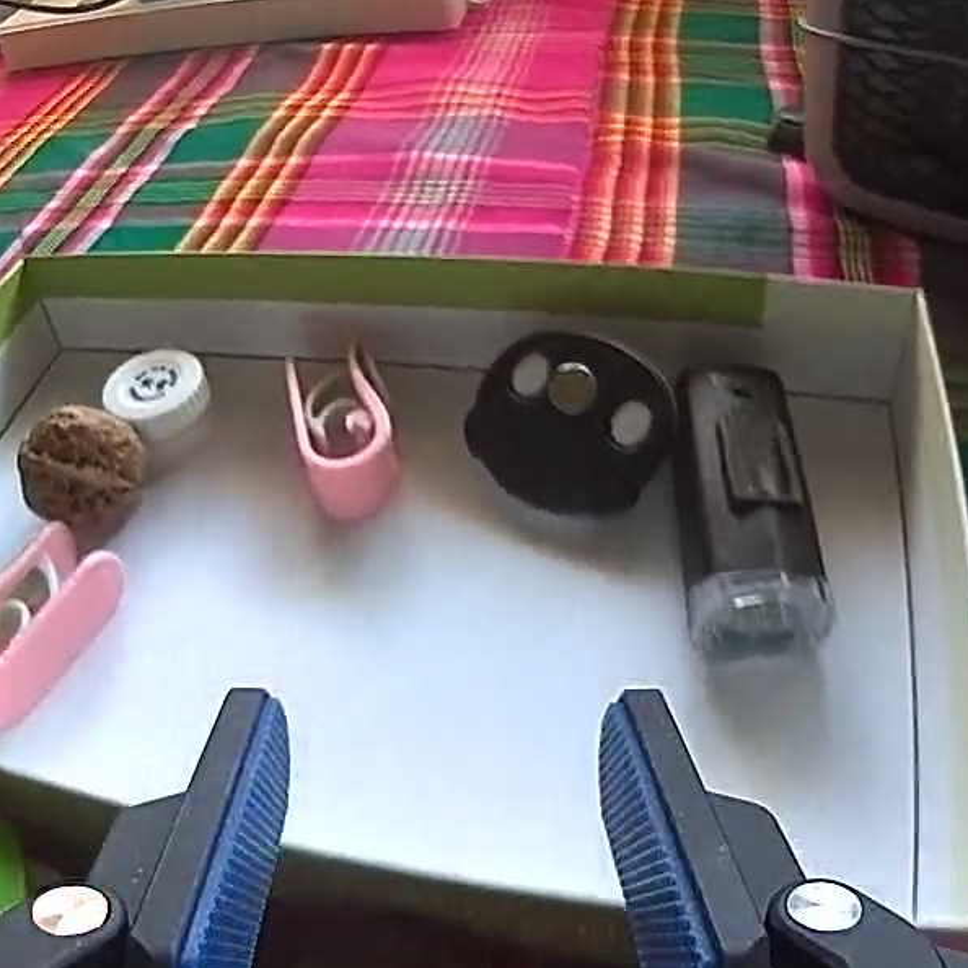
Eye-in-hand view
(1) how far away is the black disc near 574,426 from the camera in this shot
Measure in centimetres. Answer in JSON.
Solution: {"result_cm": 21.7}
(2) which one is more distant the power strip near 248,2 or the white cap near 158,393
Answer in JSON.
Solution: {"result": "power strip"}
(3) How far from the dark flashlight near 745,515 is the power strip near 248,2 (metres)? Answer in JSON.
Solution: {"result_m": 0.365}
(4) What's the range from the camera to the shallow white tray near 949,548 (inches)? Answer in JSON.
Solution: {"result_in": 6.6}
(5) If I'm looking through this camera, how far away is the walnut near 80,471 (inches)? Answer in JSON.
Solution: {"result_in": 8.6}
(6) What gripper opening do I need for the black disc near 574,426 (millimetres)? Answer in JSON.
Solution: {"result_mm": 45}
